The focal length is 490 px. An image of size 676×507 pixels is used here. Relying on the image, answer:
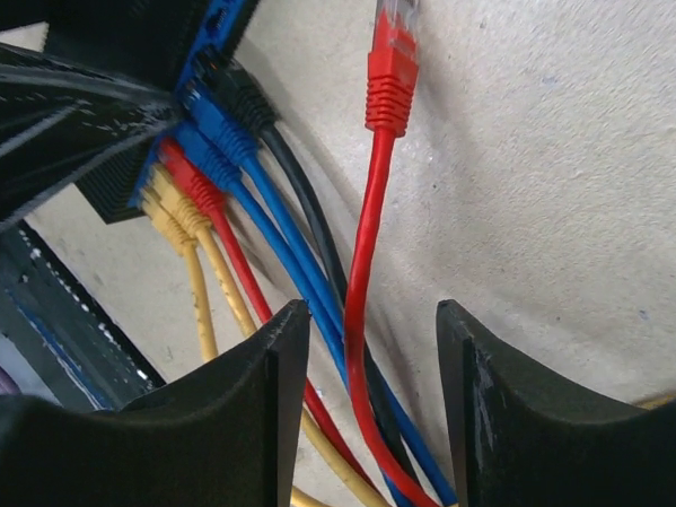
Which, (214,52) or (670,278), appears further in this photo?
(214,52)

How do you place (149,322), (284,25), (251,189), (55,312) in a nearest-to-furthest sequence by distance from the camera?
(284,25) → (251,189) → (149,322) → (55,312)

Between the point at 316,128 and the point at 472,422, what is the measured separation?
122 mm

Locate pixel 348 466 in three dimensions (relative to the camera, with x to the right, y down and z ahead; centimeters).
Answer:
(0.4, 8.1, 18.6)

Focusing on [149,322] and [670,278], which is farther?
[149,322]

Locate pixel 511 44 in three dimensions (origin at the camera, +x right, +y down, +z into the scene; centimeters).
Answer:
(4.8, -5.7, 13.1)

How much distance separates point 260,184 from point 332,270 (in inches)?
1.64

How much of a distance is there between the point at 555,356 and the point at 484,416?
87 mm

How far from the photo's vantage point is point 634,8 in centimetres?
11.2

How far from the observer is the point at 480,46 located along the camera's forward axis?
0.445 ft

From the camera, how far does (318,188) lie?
0.184 metres

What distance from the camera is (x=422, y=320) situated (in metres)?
0.176

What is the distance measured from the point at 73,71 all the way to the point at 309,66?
0.237ft

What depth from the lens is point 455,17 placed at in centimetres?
13.7

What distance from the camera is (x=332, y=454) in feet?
0.615

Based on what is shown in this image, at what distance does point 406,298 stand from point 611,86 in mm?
94

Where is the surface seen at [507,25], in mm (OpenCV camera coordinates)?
(46, -62, 130)

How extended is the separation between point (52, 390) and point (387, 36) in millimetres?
376

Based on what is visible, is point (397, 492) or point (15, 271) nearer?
point (397, 492)

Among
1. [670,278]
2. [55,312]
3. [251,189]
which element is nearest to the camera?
[670,278]

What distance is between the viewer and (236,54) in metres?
0.187

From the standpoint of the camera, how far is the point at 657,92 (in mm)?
115

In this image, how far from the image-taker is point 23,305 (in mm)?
368
